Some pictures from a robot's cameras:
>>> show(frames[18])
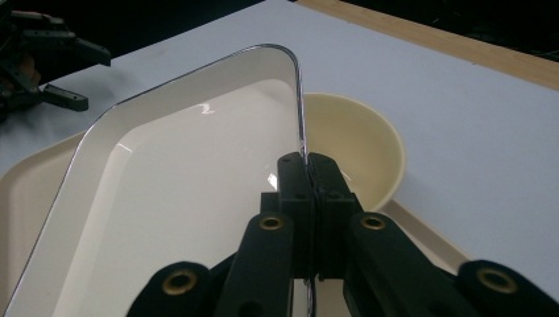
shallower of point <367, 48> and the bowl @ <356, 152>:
bowl @ <356, 152>
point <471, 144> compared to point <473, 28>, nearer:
point <471, 144>
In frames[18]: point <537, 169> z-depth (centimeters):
23
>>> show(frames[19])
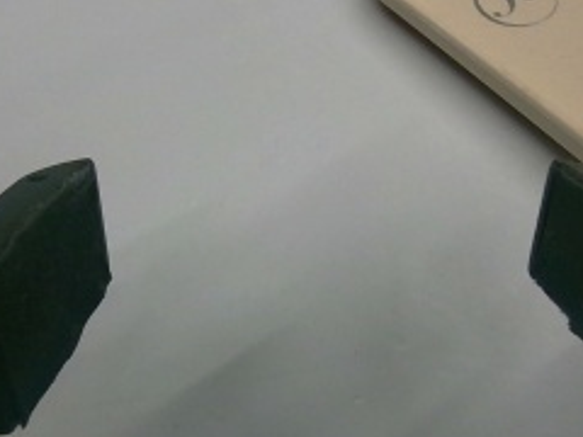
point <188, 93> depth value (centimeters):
18
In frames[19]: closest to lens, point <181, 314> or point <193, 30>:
point <181, 314>
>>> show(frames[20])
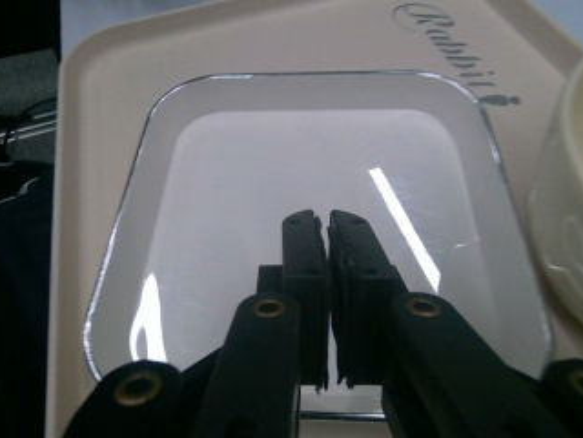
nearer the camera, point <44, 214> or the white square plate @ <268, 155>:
white square plate @ <268, 155>
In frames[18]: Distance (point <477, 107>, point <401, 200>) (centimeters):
15
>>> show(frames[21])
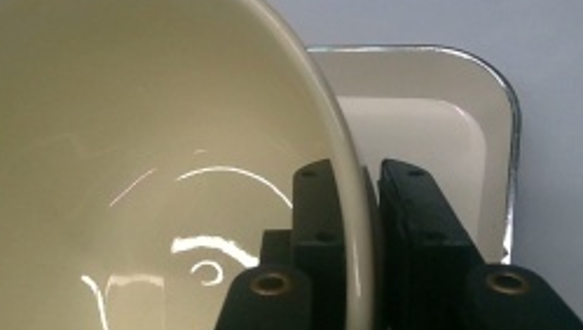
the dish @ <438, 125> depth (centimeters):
17
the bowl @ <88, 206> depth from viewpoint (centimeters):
18
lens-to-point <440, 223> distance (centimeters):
8
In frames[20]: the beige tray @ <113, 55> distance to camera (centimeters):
24
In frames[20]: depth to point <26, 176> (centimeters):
31
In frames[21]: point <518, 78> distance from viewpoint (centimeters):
17
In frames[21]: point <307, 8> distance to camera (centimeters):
22
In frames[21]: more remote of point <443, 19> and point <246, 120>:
point <443, 19>
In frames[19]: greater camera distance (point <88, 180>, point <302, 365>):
point <302, 365>
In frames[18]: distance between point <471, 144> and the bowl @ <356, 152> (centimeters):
12
